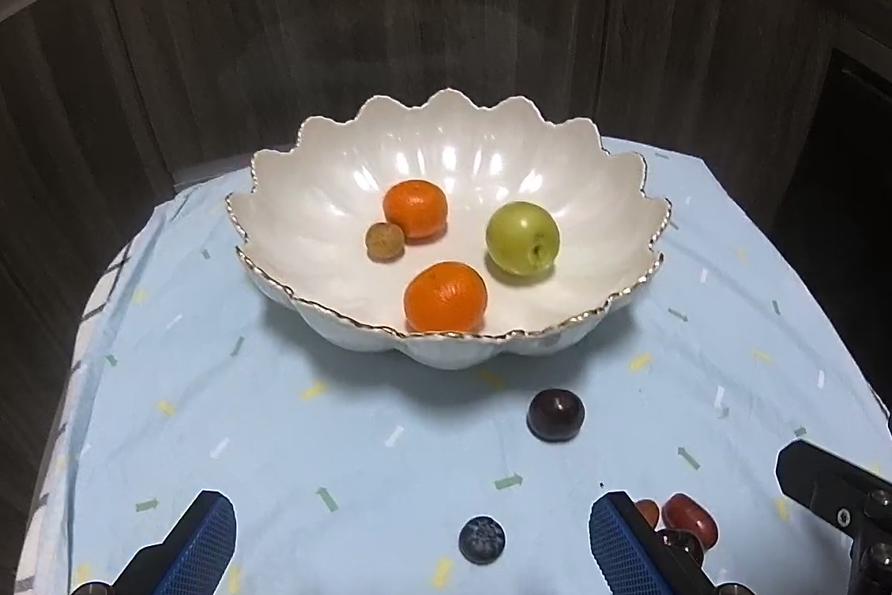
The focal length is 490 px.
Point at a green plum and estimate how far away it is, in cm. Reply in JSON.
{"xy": [521, 235], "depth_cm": 28.5}
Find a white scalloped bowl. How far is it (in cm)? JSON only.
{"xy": [310, 206], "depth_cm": 34.7}
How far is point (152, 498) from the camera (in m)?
0.228
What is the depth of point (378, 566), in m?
0.208
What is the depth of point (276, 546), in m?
0.214
